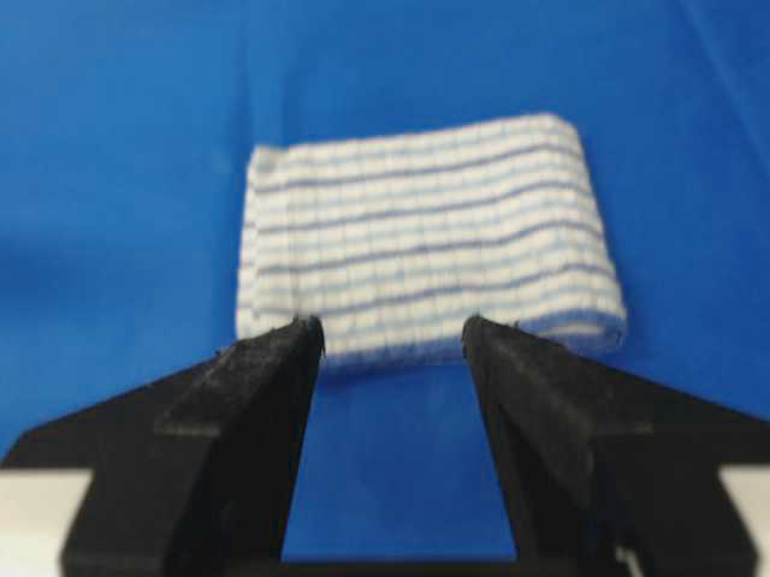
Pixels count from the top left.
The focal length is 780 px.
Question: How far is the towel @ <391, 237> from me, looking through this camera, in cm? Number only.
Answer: 40.4

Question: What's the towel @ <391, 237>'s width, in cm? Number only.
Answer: 18.7

